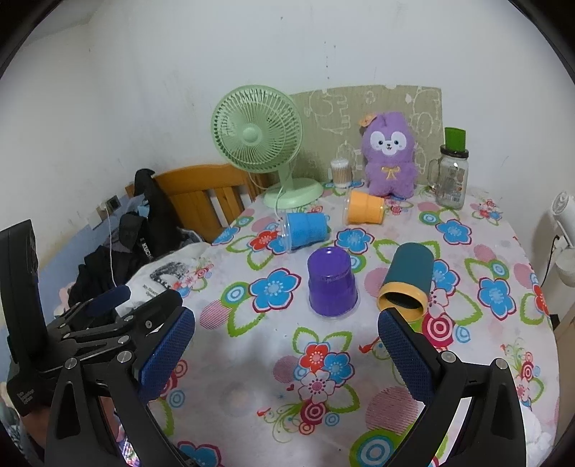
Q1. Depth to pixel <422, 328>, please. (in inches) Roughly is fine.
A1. Maybe 9 in.

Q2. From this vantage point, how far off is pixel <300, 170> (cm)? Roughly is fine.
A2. Around 68 cm.

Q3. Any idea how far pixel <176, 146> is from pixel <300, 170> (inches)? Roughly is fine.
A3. 22 in

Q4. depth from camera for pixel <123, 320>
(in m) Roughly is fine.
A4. Pixel <123, 320> sits about 0.10 m away.

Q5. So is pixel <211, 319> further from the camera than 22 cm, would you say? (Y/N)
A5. Y

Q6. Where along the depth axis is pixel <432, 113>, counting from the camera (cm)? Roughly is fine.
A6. Close to 40 cm.

